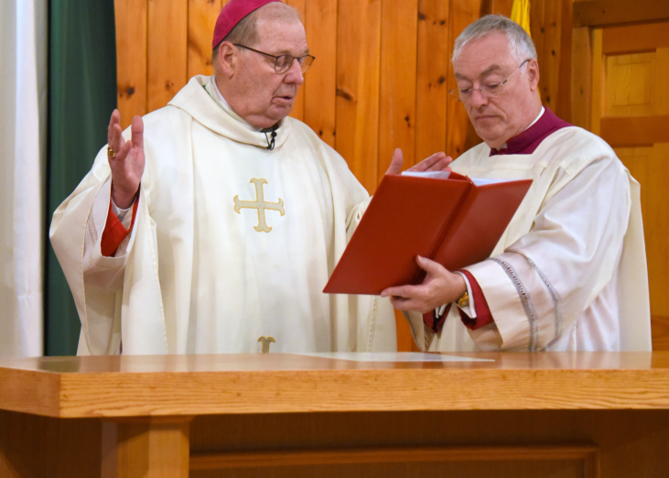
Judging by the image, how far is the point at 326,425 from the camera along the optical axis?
333cm

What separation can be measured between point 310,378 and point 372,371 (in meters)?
0.13

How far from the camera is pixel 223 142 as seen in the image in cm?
610

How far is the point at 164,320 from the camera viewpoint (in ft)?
17.5

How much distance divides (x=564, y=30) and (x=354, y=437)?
6826 millimetres

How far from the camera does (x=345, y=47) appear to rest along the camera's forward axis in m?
8.40

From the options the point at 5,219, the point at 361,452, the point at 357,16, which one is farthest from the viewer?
the point at 357,16

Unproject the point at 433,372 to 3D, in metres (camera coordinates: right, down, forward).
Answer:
(0.17, 0.23, 2.91)

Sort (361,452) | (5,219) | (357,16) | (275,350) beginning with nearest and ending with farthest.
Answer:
1. (361,452)
2. (275,350)
3. (5,219)
4. (357,16)

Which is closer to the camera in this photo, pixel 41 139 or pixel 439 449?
pixel 439 449

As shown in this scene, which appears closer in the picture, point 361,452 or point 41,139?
point 361,452

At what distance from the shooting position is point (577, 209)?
4.92m

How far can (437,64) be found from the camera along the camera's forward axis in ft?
28.8

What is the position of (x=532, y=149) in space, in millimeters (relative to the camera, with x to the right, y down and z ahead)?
(642, -290, 5573)

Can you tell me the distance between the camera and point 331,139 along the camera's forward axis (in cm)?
836

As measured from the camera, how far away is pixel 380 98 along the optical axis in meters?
8.57

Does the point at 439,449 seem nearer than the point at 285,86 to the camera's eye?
Yes

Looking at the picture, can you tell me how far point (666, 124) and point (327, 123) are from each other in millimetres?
1998

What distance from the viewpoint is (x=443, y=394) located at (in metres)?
2.91

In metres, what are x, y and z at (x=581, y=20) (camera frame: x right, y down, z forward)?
(1.40, -1.23, 9.69)

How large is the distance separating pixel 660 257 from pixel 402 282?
4806mm

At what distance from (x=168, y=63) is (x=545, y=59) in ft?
10.1

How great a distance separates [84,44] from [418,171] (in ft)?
9.00
